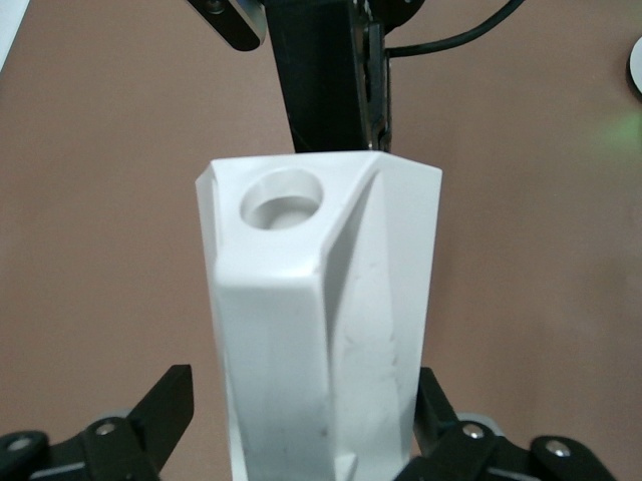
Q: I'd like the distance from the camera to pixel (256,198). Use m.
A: ~0.105m
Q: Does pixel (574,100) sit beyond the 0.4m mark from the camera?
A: yes
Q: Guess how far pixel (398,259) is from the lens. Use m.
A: ~0.117m
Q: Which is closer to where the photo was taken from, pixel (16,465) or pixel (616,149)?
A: pixel (16,465)
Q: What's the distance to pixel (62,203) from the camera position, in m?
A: ~0.539m
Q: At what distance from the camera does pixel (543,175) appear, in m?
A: ~0.582m
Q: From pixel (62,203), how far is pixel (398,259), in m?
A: ~0.577m
